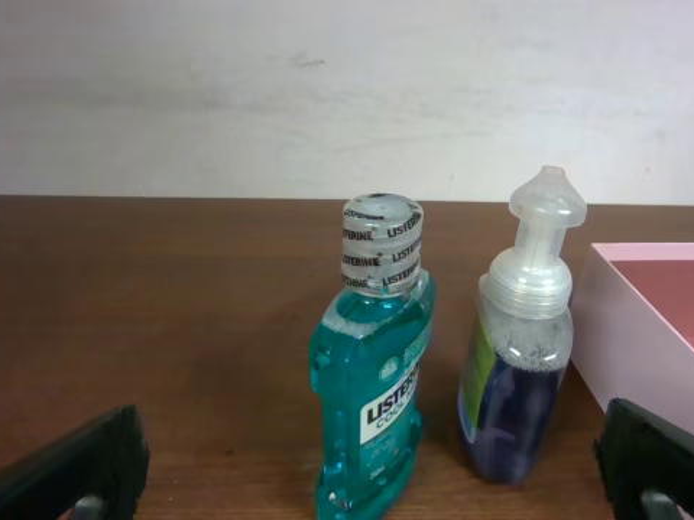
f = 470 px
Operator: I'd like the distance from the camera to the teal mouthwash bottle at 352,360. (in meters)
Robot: Approx. 0.180 meters.
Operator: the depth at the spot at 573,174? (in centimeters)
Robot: Approx. 61.3 centimeters.
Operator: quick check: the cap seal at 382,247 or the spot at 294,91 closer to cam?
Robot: The cap seal at 382,247.
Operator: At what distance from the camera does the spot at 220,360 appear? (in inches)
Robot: Approx. 14.2 inches.
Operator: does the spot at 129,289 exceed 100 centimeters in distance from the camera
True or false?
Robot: False.
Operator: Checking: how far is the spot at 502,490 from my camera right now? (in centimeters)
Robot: Approx. 26.5 centimeters.
